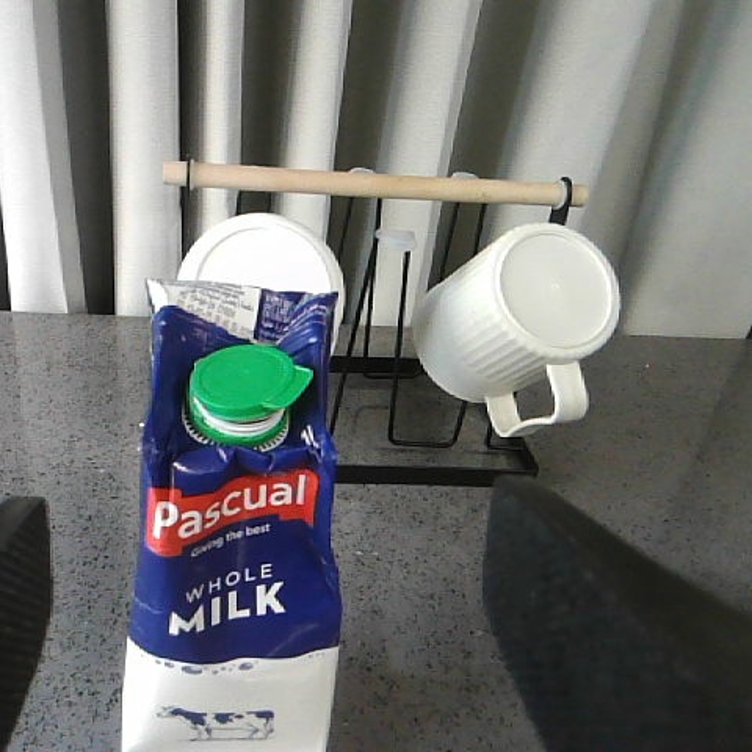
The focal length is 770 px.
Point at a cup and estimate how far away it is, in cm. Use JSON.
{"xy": [530, 306], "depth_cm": 38.9}
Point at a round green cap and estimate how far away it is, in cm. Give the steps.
Pixel: (245, 383)
Opposite edges: (190, 383), (309, 383)
Span in pixels = 309 - 190 = 119 px
Actual span ≈ 3.4 cm
Distance = focal length × actual span / span in pixels = 770 × 3.4 / 119 = 22.0 cm
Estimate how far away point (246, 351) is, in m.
0.225
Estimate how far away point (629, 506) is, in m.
0.481
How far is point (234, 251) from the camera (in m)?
0.386
